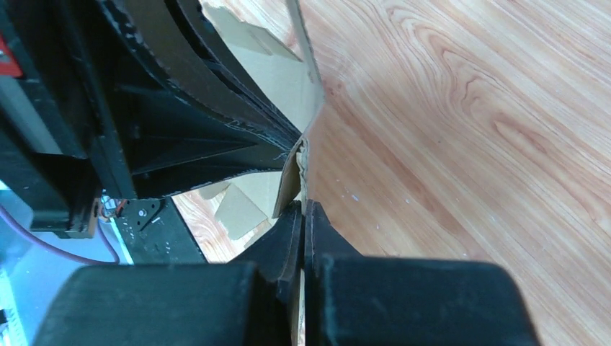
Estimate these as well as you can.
How far does the camera sit from the spot at pixel 60,95? No need to be exact.
68 millimetres
In the actual world, the spot at pixel 229,163 is how far from the spot at pixel 113,256? No need to be exact.
462 millimetres
What distance is the spot at pixel 229,163 from the camera at? No need to be exact.
141 millimetres
Guess how far the spot at pixel 126,214 is from the lens. No need to be exact.
481 millimetres
